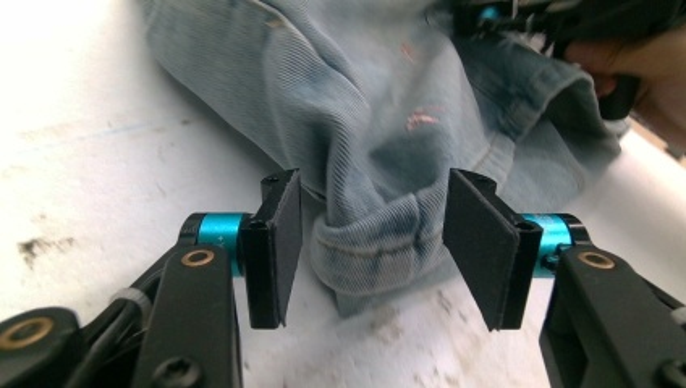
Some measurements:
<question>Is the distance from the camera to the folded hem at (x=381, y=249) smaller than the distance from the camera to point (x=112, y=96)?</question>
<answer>yes</answer>
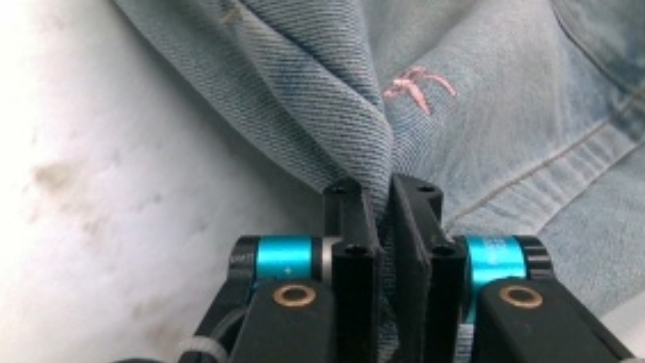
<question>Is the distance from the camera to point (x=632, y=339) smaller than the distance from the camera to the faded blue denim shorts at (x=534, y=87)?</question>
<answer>yes</answer>
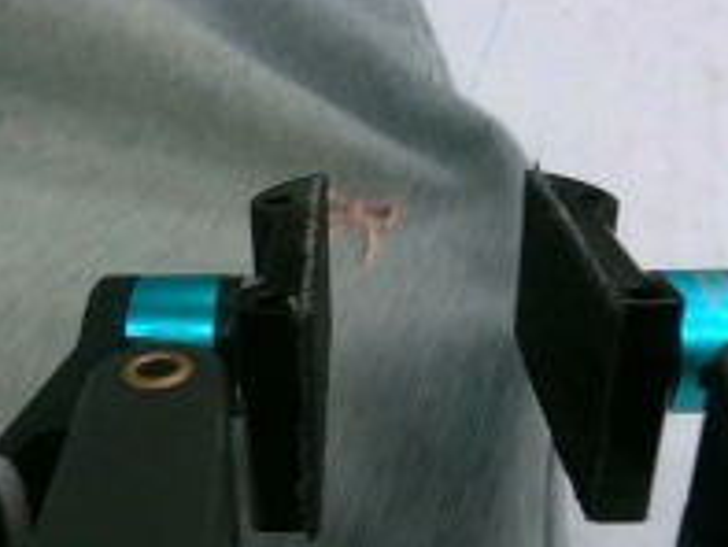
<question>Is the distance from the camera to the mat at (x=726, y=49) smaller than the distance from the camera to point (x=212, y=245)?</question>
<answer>no</answer>
